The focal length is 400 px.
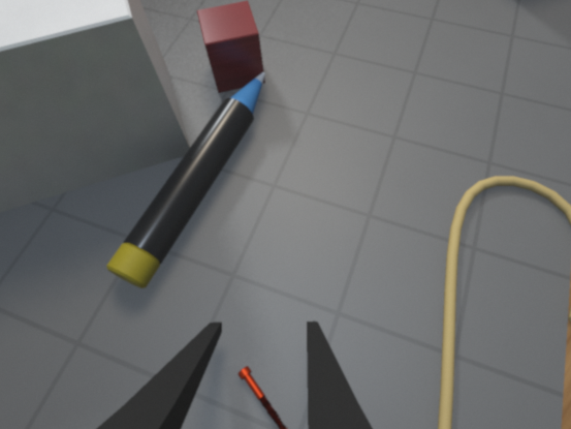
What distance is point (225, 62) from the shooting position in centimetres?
19.7

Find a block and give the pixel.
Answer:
(231, 44)

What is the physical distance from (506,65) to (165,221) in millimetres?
194

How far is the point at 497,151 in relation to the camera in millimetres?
190

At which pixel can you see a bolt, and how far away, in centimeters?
(261, 397), 14.5 centimeters

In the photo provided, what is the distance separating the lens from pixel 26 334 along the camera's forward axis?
0.163 m

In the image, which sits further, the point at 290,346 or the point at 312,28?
the point at 312,28

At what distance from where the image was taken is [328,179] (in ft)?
0.616

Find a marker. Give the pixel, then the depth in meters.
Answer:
[185,188], 0.170 meters

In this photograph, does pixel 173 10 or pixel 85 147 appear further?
pixel 173 10

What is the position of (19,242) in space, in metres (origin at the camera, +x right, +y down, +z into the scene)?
(-0.117, 0.012, 0.182)

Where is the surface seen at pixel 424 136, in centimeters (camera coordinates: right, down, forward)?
(6.9, -3.8, 19.6)

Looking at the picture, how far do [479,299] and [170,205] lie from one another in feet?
0.426

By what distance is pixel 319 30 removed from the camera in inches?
9.17

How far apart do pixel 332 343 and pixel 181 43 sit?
7.29 inches

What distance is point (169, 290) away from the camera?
16.8cm

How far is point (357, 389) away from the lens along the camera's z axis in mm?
148

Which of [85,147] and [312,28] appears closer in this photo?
[85,147]

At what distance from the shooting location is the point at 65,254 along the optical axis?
0.583 feet

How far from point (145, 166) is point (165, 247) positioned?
0.164 feet
